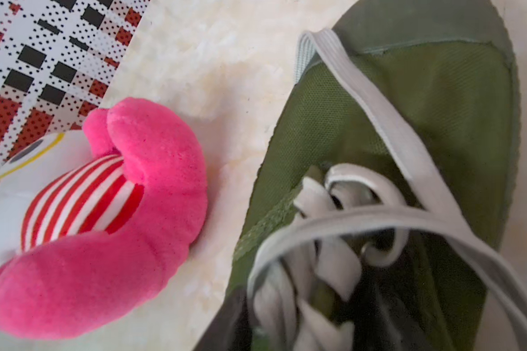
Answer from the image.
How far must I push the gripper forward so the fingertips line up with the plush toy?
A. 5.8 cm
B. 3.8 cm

A

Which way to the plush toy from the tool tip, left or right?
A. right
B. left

B

